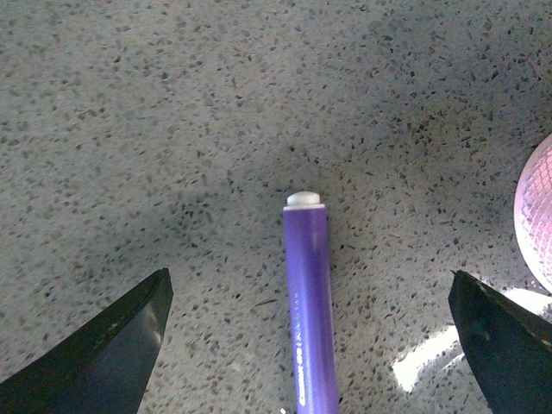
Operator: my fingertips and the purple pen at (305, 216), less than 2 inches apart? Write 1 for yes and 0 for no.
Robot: 1
